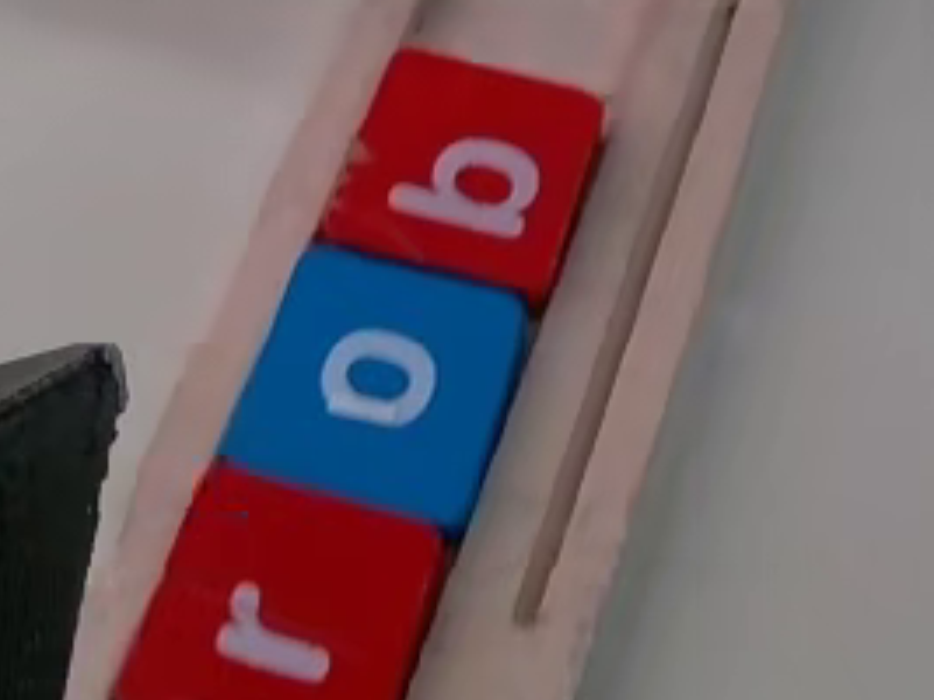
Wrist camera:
I'm wondering whether the blue block is less wide than 7.5 centimeters. yes
Please tell me the depth of the blue block as seen from the camera. Answer in centimetres. 17.0
